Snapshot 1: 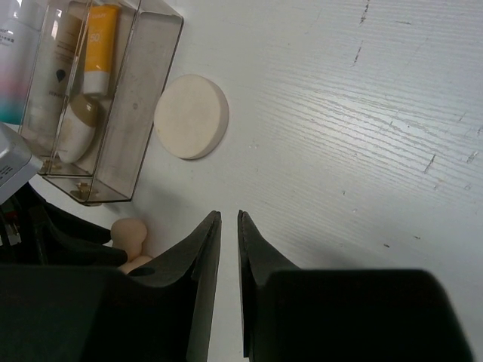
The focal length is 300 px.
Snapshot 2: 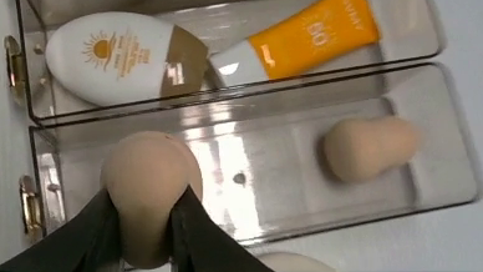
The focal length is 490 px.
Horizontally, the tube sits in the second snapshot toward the right.
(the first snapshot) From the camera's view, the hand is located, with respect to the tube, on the right.
